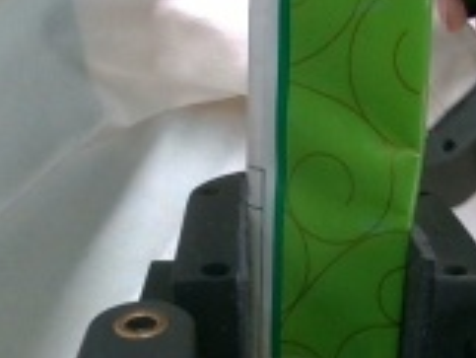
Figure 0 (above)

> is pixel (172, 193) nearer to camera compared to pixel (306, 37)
No.
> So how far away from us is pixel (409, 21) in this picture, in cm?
8.5
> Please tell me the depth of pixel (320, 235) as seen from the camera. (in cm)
9.0
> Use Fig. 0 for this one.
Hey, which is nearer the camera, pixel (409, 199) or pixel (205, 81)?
pixel (409, 199)
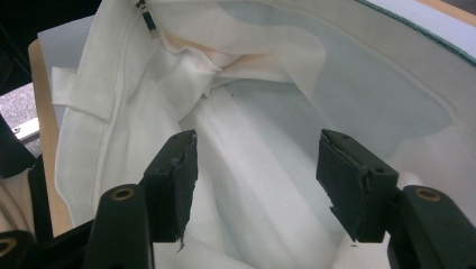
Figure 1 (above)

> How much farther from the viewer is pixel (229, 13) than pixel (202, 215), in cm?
3.1
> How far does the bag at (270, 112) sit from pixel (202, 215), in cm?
13.0
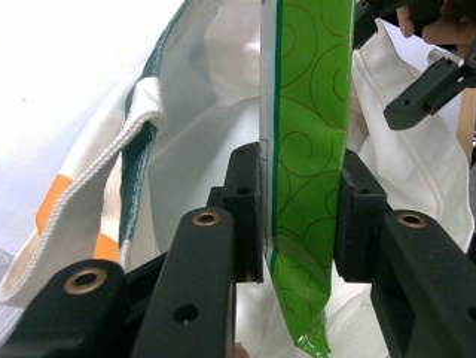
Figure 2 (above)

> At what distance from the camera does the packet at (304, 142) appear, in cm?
8.8
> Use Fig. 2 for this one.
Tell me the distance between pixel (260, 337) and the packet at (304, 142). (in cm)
12.3
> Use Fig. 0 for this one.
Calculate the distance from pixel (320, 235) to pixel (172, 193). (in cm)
19.7
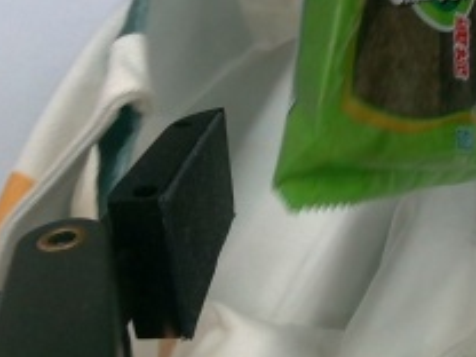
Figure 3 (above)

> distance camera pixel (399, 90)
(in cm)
13.1
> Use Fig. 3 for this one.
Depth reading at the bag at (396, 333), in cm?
18.9
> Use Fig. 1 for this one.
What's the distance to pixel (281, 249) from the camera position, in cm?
18.7
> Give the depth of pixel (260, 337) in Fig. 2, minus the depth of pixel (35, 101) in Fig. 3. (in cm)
-12.3
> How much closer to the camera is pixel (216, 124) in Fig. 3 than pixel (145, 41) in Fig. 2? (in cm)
23.4
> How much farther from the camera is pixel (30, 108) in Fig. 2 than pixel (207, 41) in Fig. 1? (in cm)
4.7
